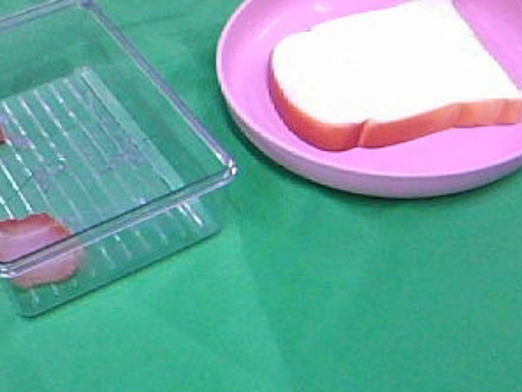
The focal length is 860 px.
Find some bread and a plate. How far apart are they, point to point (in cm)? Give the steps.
Bread: at (399, 72), depth ≈ 51.5 cm
Plate: at (457, 159), depth ≈ 49.7 cm
Offset in the image plane ≈ 6.0 cm
Depth offset = 51.5 − 49.7 = 1.8 cm
Distance = √(offset in the image plane² + depth offset²) = √(6.0² + 1.8²) = 6.3 cm
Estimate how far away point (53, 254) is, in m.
0.413
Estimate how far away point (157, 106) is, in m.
0.501
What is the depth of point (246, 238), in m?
0.473
